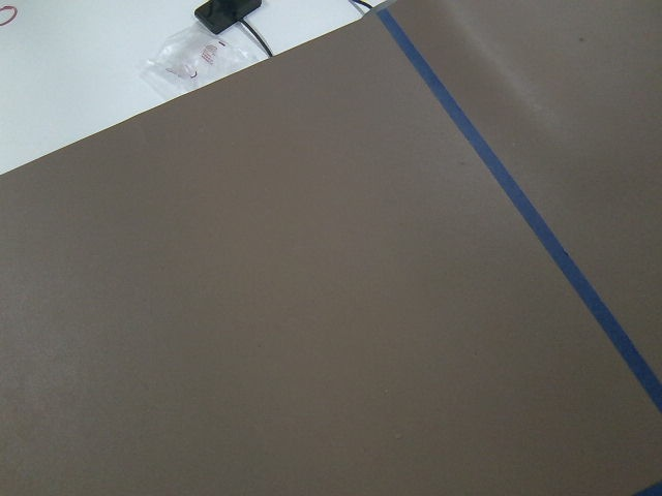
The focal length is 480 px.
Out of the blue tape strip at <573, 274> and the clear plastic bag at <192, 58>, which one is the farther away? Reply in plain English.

Comparing how far the blue tape strip at <573, 274> and the clear plastic bag at <192, 58> are from the camera, the farther is the clear plastic bag.

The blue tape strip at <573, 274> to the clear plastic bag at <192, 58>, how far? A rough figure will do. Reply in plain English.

The blue tape strip at <573, 274> and the clear plastic bag at <192, 58> are 49 centimetres apart.

